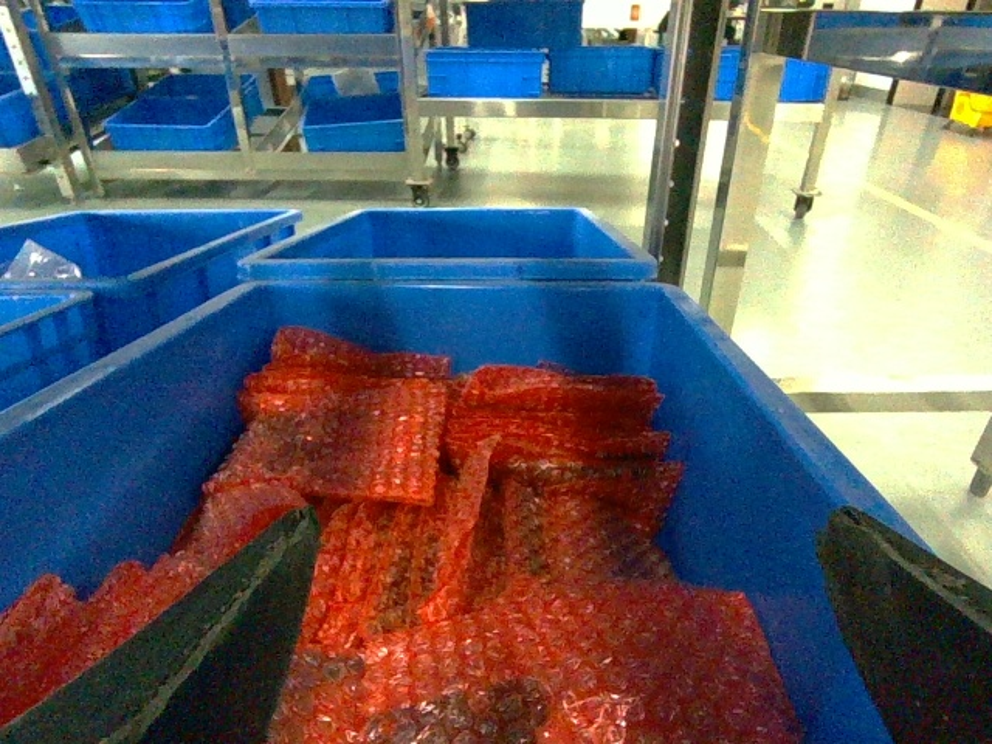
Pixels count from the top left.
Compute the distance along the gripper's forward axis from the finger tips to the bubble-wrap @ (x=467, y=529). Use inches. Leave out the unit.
6.4
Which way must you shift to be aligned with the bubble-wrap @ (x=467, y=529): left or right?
left
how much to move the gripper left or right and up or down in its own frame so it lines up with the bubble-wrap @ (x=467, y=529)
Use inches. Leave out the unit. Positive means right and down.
(-1.3, 6.0)
